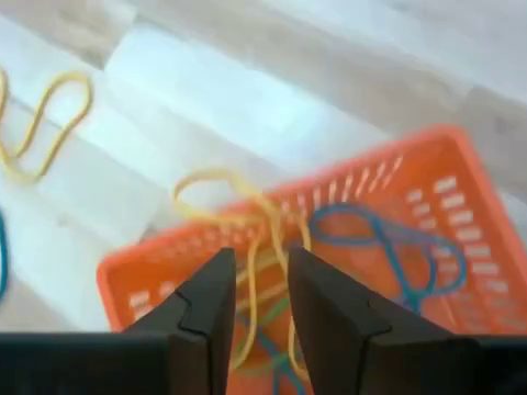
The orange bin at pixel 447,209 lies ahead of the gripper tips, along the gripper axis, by 52 millimetres.
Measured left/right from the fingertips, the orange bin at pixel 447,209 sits 87 millimetres to the right.
